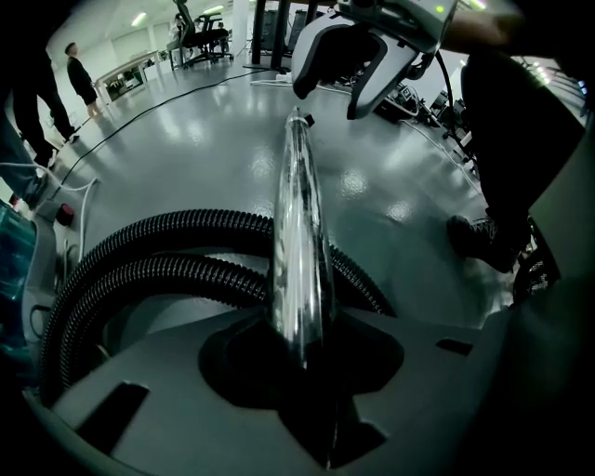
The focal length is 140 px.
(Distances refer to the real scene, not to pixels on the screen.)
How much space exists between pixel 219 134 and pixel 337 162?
0.27m

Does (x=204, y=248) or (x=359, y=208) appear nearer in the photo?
(x=204, y=248)

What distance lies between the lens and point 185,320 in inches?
4.85

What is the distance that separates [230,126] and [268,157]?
159mm

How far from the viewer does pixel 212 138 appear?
24.3cm

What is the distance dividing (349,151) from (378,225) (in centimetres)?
19.8

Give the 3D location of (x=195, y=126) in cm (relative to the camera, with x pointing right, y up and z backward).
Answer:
(-25.9, 27.4, -25.5)

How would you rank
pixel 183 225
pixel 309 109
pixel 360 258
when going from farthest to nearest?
pixel 309 109
pixel 360 258
pixel 183 225

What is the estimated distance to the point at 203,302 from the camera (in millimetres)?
137

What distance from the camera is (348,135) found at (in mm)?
328

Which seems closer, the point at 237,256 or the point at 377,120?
the point at 237,256

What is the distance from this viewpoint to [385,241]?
0.690ft

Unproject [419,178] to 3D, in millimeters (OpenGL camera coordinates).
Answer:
(362, 168, -321)

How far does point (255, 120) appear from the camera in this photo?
290 mm

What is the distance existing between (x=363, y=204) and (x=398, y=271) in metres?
0.13

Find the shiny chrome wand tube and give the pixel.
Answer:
[300,222]

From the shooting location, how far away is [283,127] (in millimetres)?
292

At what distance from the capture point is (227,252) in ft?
0.55
